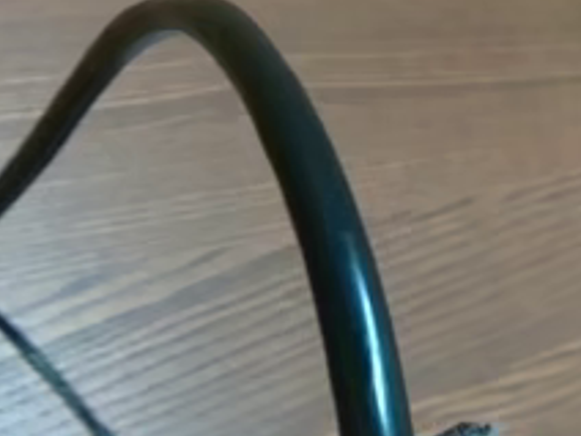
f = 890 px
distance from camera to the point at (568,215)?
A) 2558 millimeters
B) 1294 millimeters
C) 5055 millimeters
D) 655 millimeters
D)
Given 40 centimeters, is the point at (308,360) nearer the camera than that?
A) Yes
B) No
B)
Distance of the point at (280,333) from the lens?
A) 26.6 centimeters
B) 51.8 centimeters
B)
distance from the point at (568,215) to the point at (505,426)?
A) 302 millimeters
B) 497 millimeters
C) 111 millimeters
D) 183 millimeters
D)
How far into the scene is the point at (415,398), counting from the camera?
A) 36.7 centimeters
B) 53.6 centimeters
B)
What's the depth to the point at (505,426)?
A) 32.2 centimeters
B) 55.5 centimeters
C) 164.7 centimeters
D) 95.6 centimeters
B)
